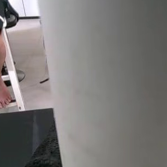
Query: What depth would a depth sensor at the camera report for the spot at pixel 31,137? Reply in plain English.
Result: Depth: 281 mm.
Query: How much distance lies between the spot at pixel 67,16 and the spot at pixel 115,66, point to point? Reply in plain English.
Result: I get 15 mm.
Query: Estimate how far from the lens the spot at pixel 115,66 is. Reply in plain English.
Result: That's 47 mm.
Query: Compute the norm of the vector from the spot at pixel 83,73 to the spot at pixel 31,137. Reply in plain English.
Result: Estimated: 249 mm.
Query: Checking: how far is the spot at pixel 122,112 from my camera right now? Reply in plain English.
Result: Somewhere near 50 mm.
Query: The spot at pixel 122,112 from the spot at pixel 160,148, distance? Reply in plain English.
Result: About 13 mm, straight-line.
